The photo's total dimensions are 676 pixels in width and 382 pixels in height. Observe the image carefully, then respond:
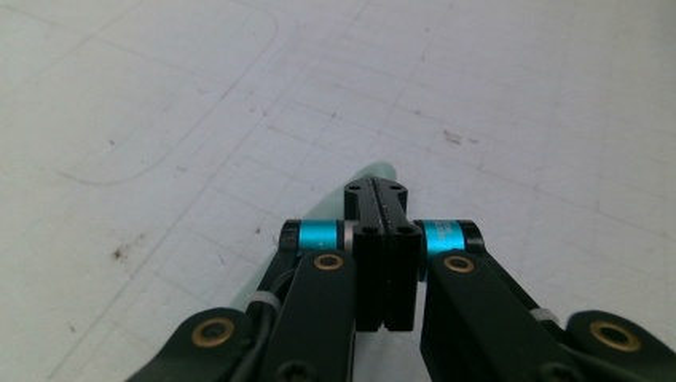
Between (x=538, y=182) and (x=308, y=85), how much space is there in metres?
0.12

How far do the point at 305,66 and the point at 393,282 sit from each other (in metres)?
0.14

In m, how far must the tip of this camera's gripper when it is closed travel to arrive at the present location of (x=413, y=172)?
0.05

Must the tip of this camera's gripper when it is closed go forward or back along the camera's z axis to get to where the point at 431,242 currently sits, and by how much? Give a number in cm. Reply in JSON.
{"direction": "back", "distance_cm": 3.3}

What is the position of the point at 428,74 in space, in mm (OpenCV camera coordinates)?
(48, -62, 184)

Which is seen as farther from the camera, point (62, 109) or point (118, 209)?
point (62, 109)

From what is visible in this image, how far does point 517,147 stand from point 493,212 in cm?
3.9

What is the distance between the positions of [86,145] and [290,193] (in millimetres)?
100

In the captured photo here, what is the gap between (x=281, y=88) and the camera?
7.02 inches

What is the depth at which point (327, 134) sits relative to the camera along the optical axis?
0.532ft

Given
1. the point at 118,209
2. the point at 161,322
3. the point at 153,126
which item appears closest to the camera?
the point at 161,322

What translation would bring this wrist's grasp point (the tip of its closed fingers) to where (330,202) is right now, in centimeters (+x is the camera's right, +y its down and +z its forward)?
(-1.3, -0.3, 2.9)

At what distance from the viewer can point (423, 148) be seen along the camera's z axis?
15.8 centimetres

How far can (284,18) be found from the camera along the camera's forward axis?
21.1cm

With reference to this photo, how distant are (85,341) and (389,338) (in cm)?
10.1

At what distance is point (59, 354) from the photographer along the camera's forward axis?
113 mm

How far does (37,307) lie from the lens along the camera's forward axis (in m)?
0.12

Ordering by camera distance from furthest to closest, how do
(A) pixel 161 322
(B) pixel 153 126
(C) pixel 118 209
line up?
(B) pixel 153 126
(C) pixel 118 209
(A) pixel 161 322

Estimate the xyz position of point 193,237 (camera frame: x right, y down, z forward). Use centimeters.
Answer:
(-5.6, 1.8, 13.5)

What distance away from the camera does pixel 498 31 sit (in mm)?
205

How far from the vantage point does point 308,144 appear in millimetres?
159

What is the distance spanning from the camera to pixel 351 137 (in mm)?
161

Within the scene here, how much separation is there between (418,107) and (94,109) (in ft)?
0.53

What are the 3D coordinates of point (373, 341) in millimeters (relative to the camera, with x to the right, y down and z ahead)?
(12, 50, 115)

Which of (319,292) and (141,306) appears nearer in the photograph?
(319,292)

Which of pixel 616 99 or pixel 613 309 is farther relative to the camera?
pixel 616 99

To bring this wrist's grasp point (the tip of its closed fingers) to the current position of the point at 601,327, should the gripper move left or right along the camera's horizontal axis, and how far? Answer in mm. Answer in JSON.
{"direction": "right", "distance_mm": 33}
